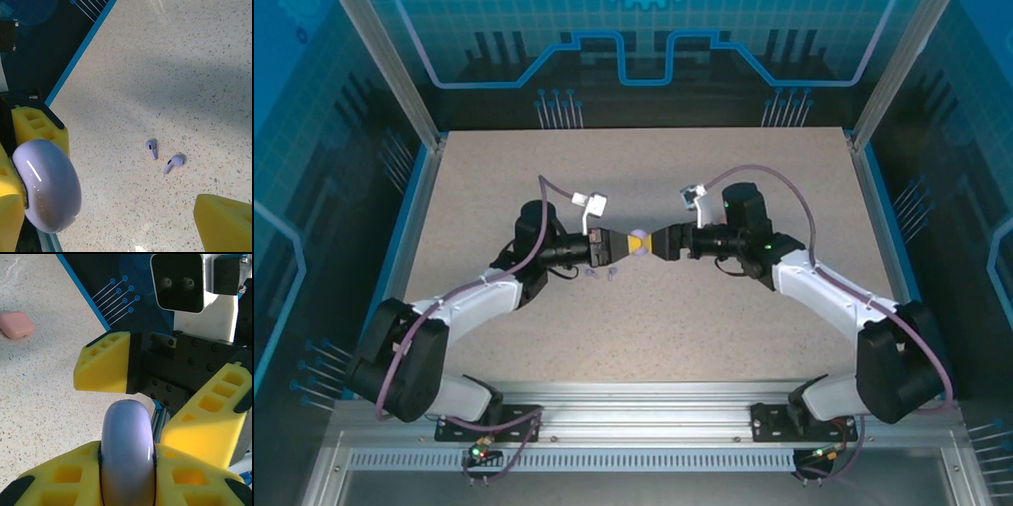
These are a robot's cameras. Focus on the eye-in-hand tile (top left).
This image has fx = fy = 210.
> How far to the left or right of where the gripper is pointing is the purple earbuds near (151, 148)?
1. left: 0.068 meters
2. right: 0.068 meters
2. right: 0.068 meters
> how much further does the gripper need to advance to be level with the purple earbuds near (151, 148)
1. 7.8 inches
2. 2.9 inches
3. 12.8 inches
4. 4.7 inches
1. 7.8 inches
